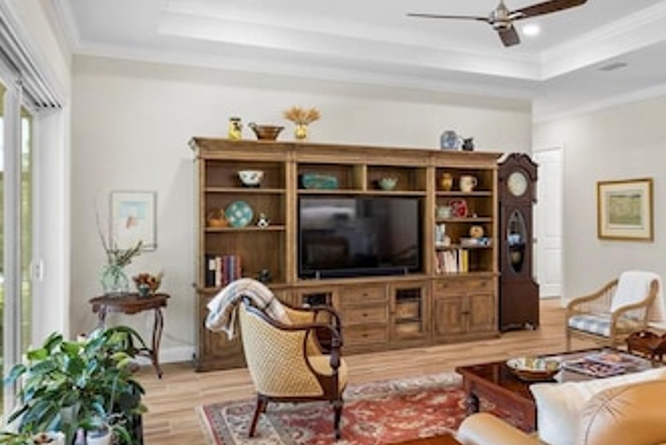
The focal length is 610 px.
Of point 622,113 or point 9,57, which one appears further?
point 622,113

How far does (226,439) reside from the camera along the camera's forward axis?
12.3ft

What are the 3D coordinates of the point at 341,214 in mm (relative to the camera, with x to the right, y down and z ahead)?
(105, -78, 5846)

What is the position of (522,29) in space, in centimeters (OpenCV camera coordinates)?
(176, -179, 540)

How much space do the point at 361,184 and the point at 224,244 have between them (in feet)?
4.57

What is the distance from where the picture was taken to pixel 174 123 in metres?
5.73

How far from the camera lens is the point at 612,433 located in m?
1.56

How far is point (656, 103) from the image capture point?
6.60 m

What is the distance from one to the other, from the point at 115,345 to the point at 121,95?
3.54 metres

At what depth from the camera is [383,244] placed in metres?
5.98

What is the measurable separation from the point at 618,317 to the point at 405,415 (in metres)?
1.98

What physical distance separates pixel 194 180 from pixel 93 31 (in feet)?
4.73

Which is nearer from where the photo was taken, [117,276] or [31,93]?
[31,93]

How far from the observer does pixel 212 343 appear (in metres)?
5.39

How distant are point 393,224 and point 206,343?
2.05 metres

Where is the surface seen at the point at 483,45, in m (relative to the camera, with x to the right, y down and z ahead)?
(1.53, -1.78, 5.93)

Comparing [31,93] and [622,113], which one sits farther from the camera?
[622,113]

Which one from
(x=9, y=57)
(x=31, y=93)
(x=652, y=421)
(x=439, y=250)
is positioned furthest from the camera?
(x=439, y=250)

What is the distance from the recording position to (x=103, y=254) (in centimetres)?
552

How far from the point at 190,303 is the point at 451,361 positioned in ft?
7.96

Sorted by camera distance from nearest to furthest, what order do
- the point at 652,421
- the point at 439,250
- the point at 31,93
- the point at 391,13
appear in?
the point at 652,421 < the point at 31,93 < the point at 391,13 < the point at 439,250

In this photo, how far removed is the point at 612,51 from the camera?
532 centimetres

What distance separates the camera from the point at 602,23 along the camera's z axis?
5.20 metres
